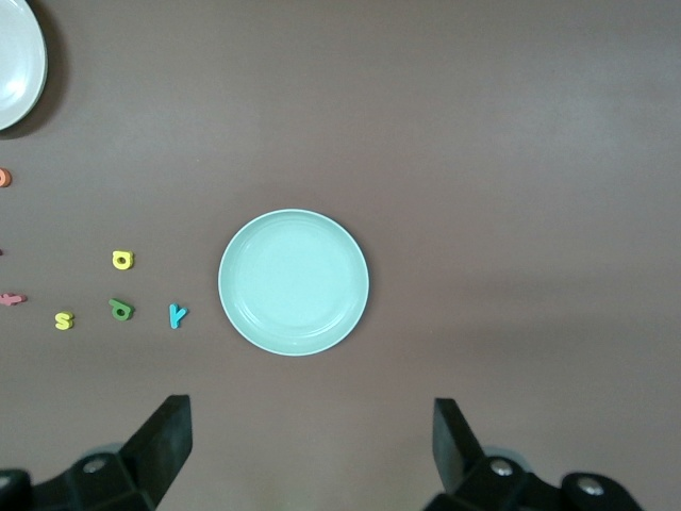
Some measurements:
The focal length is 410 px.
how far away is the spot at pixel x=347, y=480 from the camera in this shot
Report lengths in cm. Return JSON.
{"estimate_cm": 62.0}
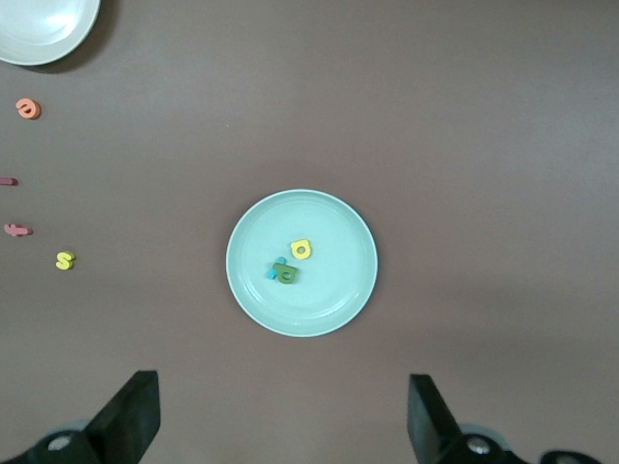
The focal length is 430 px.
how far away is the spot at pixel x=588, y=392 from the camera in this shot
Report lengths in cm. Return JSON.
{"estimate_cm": 58.8}
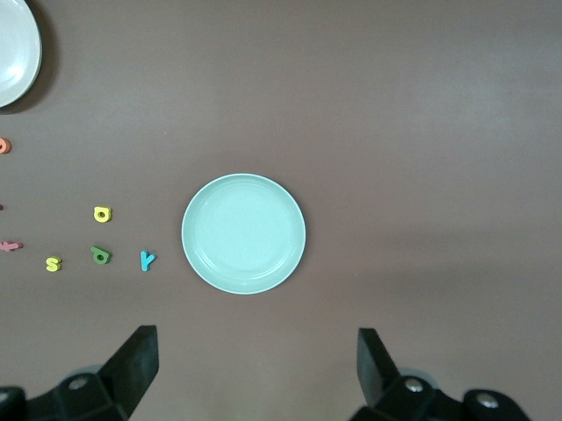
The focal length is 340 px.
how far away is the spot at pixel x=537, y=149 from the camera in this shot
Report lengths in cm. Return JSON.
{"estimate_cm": 54.4}
